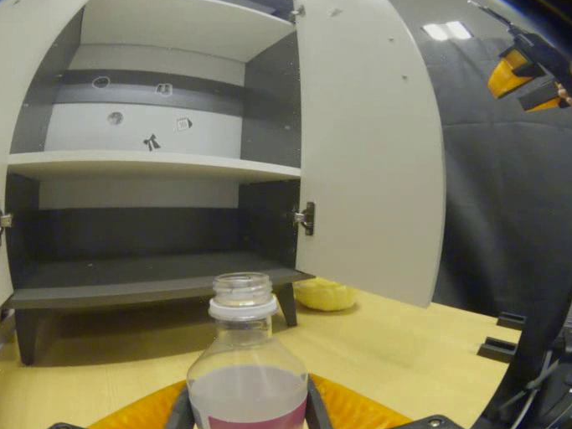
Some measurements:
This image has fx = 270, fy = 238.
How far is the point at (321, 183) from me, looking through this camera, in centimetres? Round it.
45 cm

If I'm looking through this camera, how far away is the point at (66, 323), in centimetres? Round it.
35 cm

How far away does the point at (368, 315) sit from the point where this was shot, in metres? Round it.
0.56 m

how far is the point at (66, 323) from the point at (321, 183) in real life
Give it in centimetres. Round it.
57 cm

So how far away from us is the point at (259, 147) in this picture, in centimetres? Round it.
64 cm

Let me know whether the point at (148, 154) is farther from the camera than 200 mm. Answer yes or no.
yes

